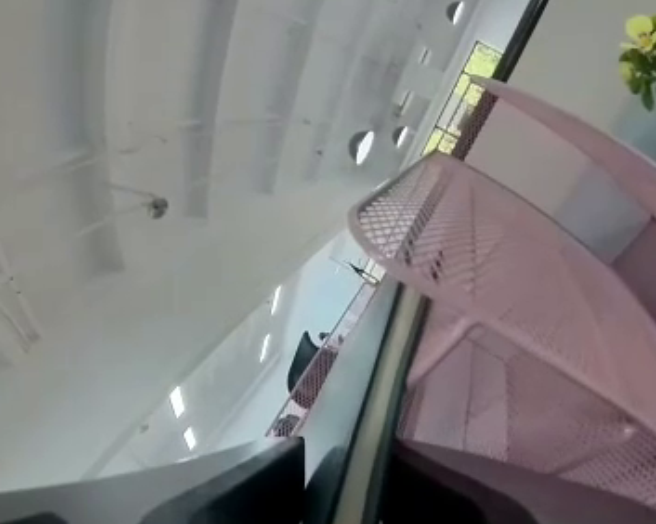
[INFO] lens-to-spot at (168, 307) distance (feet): 9.1
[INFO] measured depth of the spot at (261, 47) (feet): 9.7
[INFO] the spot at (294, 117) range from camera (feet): 13.1
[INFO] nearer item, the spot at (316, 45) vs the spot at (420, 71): spot at (316, 45)
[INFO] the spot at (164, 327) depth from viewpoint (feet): 8.6
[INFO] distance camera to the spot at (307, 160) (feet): 15.4
